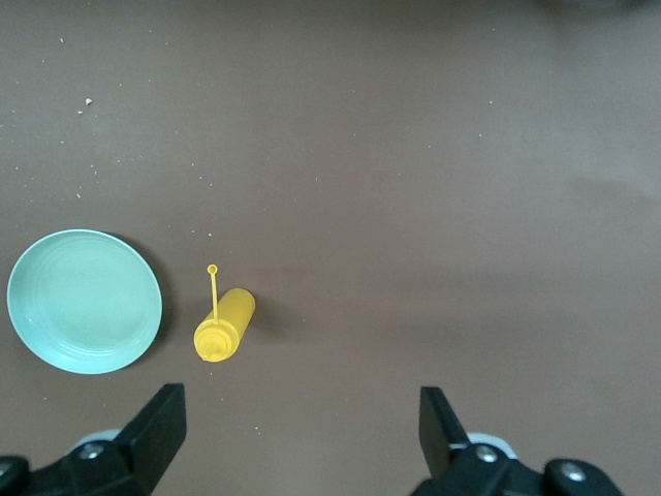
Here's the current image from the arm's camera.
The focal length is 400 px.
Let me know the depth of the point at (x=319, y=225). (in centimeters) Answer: 55.4 cm
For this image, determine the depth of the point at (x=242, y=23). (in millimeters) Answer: 510 mm
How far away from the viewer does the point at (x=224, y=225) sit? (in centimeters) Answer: 54.6 cm
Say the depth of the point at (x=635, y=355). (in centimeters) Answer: 61.5 cm
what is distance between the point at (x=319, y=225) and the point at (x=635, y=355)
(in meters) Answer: 0.531 m
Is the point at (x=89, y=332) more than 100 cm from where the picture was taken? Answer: no
